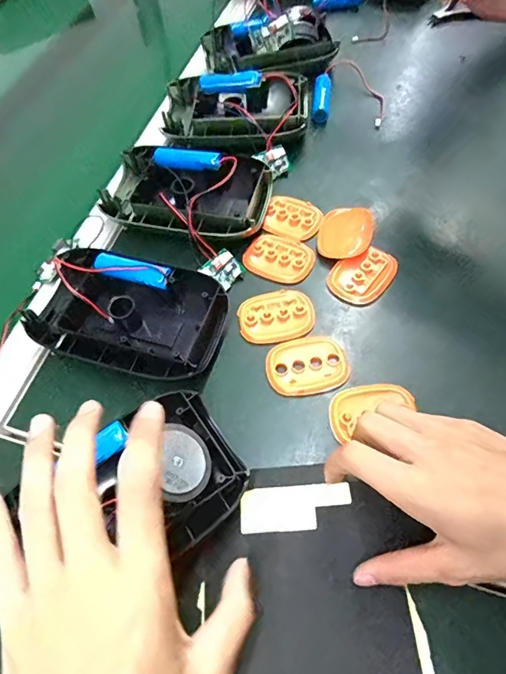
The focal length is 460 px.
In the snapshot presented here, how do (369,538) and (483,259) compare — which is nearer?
(369,538)

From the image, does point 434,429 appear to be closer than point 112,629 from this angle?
No

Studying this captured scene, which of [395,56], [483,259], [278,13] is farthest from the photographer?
[483,259]

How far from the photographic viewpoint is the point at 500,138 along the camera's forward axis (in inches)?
20.91

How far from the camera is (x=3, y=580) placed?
208 mm

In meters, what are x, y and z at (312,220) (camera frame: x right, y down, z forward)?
(0.057, -0.111, 0.436)

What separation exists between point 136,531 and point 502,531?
17.9 cm

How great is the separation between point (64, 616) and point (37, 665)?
0.064 feet

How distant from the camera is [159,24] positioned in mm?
1262

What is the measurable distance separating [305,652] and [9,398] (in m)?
0.286

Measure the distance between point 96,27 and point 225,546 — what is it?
1.333 metres

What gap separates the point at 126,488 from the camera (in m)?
0.203

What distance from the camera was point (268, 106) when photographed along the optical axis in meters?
0.538

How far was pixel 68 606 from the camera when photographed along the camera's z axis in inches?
7.49

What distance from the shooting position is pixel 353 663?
26.6 centimetres

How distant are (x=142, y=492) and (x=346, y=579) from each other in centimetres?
15.6

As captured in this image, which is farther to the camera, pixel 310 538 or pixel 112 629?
pixel 310 538

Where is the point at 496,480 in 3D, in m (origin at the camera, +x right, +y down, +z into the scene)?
(0.127, 0.075, 0.239)

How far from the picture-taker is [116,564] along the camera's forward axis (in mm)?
194

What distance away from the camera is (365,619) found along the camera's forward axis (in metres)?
0.274

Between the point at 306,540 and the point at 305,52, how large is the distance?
0.530 meters

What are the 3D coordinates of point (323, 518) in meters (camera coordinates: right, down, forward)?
(0.047, 0.119, 0.301)

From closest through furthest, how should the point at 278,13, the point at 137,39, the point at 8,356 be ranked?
the point at 8,356 → the point at 278,13 → the point at 137,39
